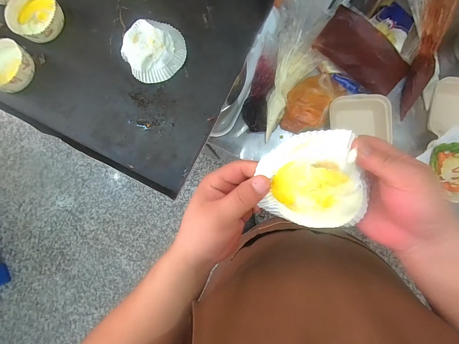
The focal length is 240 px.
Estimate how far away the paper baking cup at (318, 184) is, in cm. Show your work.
Endpoints: (254, 175), (363, 175)
Physical size ≈ 11.0 cm
Size in the image = 363 - 254 = 109 px
Depth = focal length × physical size / size in the image = 240 × 11.0 / 109 = 24.2 cm
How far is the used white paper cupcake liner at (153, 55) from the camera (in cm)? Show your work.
Endpoints: (120, 51), (186, 51)
Physical size ≈ 11.7 cm
Size in the image = 186 - 120 = 66 px
Depth = focal length × physical size / size in the image = 240 × 11.7 / 66 = 42.5 cm
